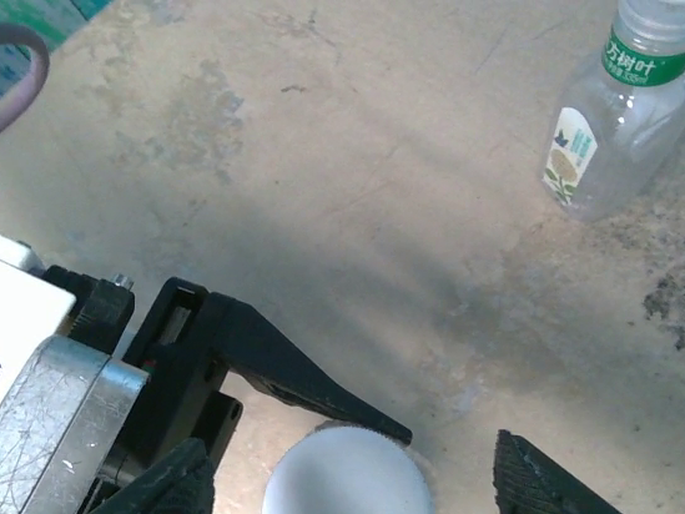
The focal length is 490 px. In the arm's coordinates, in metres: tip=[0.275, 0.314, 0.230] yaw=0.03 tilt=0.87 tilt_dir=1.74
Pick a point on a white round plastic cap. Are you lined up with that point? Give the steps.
White round plastic cap: pixel (347, 505)
Spot straight below the gripper: (368, 467)
Error right in the picture ≈ -0.005 m
Error up in the picture ≈ -0.008 m
Picture right, in the arm's axes = (cos(yaw), sin(yaw)) = (cos(0.03), sin(0.03)) = (1.000, 0.030)
Picture up, in the arm's axes = (-sin(yaw), cos(yaw)) = (-0.030, 1.000)
Move = error right · picture right + error up · picture up = -0.005 · (1.000, 0.030) + (-0.008) · (-0.030, 1.000) = (-0.005, -0.008) m
Goal = tip + move = (0.275, 0.314) + (-0.005, -0.008) = (0.270, 0.306) m
Distance to move = √((-0.005)² + (-0.008)²) = 0.009 m
Lined up (within 0.02 m)? 0.009 < 0.02, so yes
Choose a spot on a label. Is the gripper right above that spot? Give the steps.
Label: pixel (633, 67)
Spot straight below the gripper: (368, 467)
Error right in the picture ≈ 0.118 m
Error up in the picture ≈ 0.180 m
Picture right, in the arm's axes = (cos(yaw), sin(yaw)) = (cos(0.03), sin(0.03)) = (1.000, 0.030)
Picture up, in the arm's axes = (-sin(yaw), cos(yaw)) = (-0.030, 1.000)
Move = error right · picture right + error up · picture up = 0.118 · (1.000, 0.030) + 0.180 · (-0.030, 1.000) = (0.113, 0.184) m
Goal = tip + move = (0.275, 0.314) + (0.113, 0.184) = (0.388, 0.498) m
Distance to move = √(0.113² + 0.184²) = 0.216 m
Lined up (within 0.02 m)? 0.216 ≥ 0.02, so no
